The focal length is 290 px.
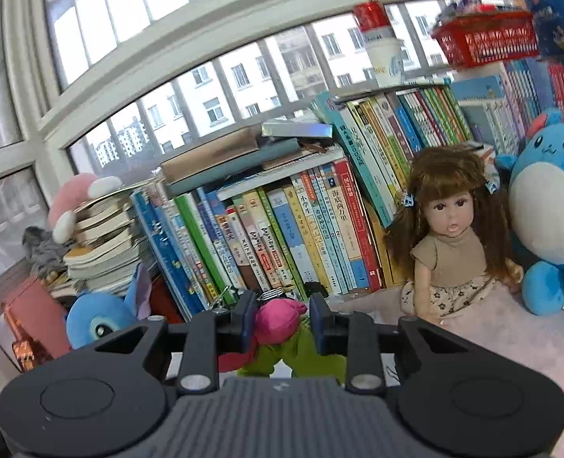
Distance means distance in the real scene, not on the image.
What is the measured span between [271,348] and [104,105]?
729 mm

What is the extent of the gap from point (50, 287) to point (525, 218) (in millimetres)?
843

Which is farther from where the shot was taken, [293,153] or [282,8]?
[282,8]

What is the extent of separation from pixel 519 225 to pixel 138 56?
2.583 ft

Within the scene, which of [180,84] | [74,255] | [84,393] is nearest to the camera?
[84,393]

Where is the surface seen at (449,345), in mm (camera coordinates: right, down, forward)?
(52, 36, 75)

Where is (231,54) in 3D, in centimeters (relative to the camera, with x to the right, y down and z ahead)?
(-12.4, -42.5, 61.8)

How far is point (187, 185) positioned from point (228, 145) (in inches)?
3.65

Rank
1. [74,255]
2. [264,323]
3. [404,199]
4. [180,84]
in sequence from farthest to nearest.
[180,84] > [74,255] > [404,199] > [264,323]

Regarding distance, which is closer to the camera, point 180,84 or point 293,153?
point 293,153

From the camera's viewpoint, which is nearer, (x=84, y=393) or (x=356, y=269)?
(x=84, y=393)

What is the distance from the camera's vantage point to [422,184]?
1.052ft

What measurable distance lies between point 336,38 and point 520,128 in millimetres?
453

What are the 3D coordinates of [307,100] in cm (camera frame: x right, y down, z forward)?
(6.1, -30.6, 64.9)

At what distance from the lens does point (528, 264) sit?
0.979 ft

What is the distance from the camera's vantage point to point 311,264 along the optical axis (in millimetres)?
517

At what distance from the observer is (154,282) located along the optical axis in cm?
47.4

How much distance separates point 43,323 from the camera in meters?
0.397

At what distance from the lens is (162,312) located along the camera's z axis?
49.4 centimetres

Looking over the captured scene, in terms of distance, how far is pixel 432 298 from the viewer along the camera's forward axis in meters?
0.365

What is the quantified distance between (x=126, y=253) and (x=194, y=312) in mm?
165

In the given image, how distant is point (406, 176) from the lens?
457 mm

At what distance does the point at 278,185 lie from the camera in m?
0.466
